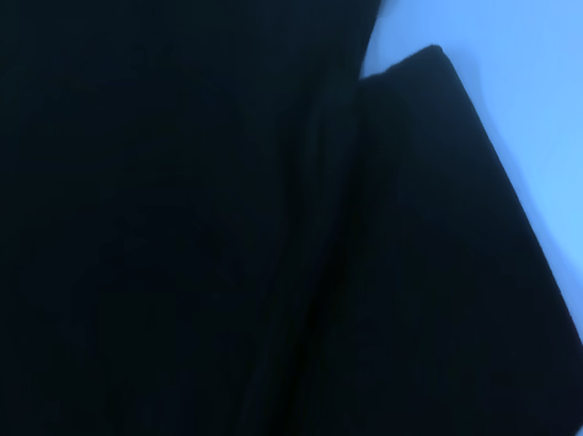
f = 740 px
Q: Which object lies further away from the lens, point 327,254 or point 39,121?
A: point 39,121
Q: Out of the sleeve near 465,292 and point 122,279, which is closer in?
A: sleeve near 465,292
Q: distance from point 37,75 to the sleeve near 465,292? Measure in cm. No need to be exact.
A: 20
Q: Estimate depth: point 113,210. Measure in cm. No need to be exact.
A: 27
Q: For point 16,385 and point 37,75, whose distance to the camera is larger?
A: point 37,75
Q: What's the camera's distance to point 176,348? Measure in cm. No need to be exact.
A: 24
